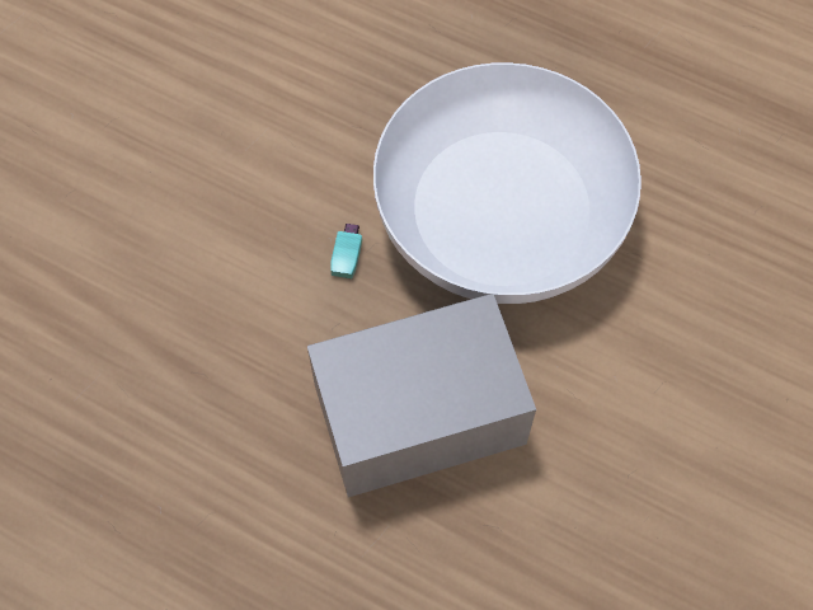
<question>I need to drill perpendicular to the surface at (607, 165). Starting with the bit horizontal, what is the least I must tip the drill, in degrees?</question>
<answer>40</answer>
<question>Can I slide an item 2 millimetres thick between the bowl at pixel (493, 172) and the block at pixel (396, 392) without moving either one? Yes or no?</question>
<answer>yes</answer>
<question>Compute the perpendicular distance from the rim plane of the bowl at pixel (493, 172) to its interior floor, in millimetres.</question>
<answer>38</answer>
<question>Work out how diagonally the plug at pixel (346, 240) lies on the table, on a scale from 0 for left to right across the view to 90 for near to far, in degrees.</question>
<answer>80</answer>
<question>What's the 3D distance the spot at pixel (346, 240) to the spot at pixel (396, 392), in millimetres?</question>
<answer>123</answer>
